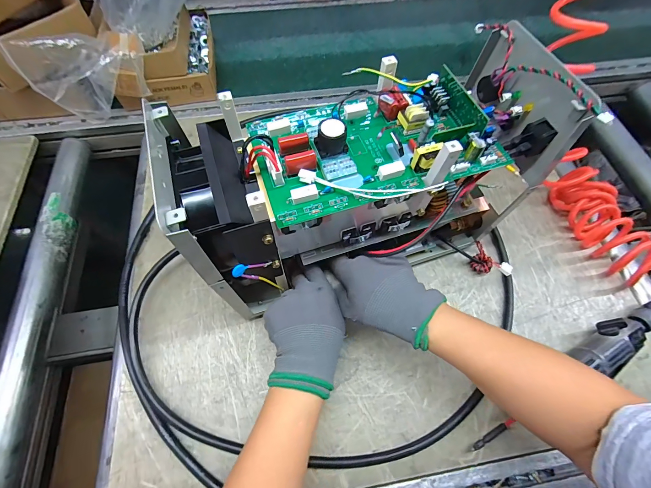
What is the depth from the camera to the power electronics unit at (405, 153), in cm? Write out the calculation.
Edges: (153, 208), (608, 112)
True size across the line of sight ≈ 53.3 cm
Apparent size = √((608 − 153)² + (208 − 112)²) = 465 px
Focal length ≈ 300 px
Distance from the camera = focal length × true size ÷ apparent size = 300 × 53.3 ÷ 465 = 34.4 cm
